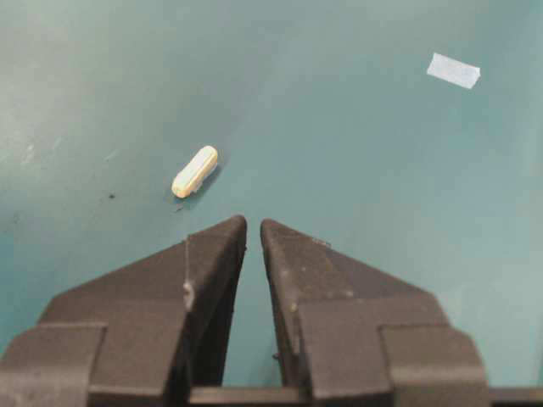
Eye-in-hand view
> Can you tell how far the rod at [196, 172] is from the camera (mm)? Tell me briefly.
Roughly 224 millimeters.
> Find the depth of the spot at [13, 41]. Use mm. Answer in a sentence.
The camera is 250 millimeters from the spot at [13, 41].
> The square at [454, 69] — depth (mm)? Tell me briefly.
296 millimeters from the camera.
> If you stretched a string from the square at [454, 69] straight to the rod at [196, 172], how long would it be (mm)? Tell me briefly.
Looks like 159 millimeters.
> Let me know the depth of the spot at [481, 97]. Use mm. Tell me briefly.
288 millimeters.
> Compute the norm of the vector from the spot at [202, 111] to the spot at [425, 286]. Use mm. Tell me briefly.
About 122 millimeters apart.
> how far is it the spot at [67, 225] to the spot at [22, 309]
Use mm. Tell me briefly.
Looks like 35 millimeters.
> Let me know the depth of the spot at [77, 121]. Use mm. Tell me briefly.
Roughly 232 millimeters.
